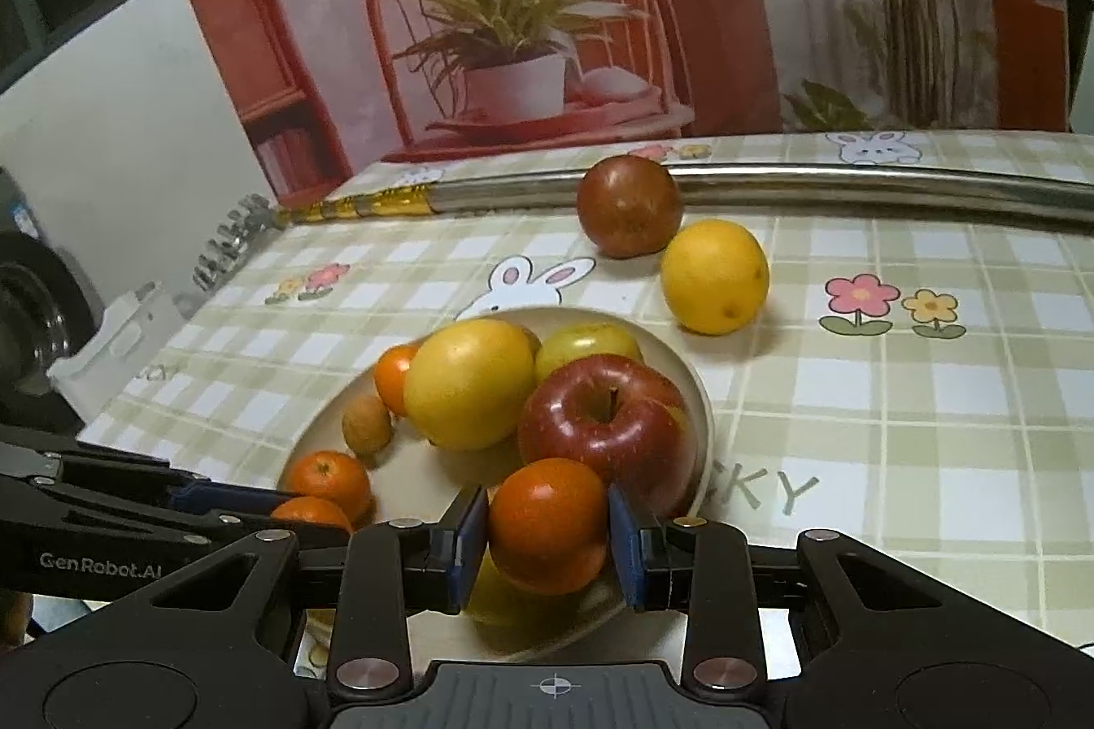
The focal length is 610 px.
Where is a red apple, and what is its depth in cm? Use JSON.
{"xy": [607, 428], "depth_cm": 19.0}
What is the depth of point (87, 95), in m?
1.050
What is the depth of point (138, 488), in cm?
19.3
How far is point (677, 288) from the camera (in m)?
0.287
